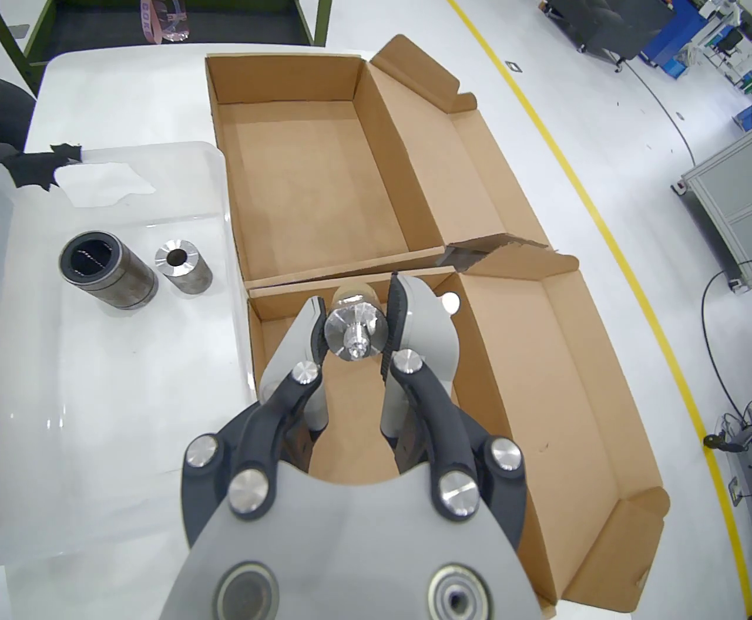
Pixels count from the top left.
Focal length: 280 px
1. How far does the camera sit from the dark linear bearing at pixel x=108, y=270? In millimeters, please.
223 millimetres.
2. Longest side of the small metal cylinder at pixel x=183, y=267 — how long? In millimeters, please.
58 millimetres.
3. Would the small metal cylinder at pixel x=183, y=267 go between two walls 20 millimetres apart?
No.
